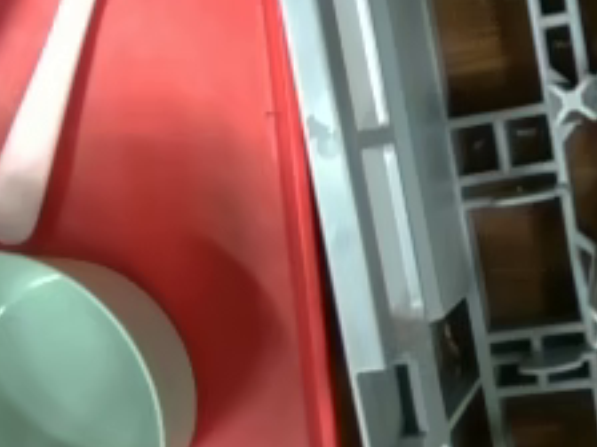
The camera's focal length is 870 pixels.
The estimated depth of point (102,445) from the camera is 34.9 centimeters.
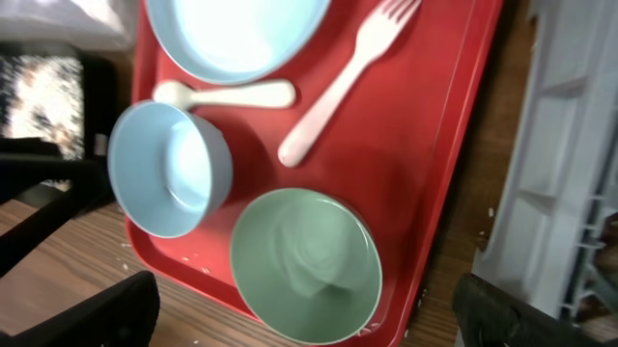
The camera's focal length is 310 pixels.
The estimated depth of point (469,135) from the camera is 21.5 centimeters.
